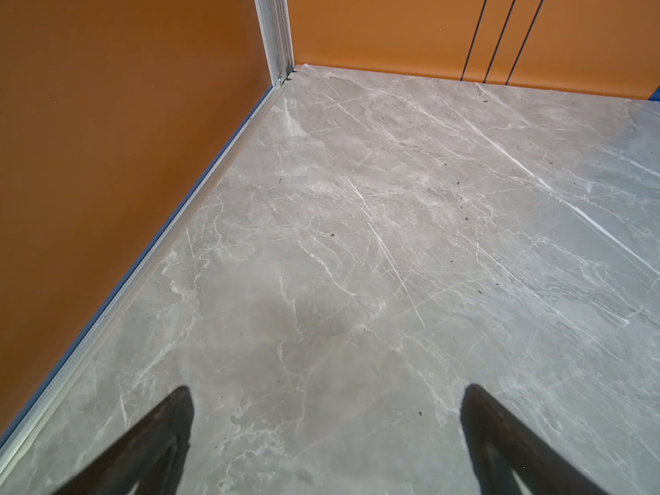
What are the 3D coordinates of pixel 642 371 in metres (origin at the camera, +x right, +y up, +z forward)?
(0.241, -0.089, 0.213)

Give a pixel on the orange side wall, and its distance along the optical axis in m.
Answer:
[71, 171], 0.252 m

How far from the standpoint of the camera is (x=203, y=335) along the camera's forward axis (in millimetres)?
248

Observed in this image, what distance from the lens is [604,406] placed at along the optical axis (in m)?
0.202

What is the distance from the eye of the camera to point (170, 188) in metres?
0.360

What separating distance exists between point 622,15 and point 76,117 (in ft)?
2.166

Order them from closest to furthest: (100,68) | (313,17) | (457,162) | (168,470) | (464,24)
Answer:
(168,470)
(100,68)
(457,162)
(464,24)
(313,17)

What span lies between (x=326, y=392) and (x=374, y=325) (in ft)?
0.211

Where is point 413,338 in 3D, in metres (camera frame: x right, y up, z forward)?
(0.071, -0.072, 0.236)

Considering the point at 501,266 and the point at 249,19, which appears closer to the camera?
the point at 501,266

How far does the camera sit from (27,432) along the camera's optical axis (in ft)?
0.743

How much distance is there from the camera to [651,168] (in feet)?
1.057

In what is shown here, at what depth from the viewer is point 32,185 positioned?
228mm

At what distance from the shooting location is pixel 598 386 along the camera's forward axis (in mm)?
209

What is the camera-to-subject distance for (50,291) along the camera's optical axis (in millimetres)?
255

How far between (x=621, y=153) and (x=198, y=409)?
531mm

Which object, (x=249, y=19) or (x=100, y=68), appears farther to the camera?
(x=249, y=19)

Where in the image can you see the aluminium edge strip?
(182, 214)

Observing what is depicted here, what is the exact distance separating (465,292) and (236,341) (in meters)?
0.210
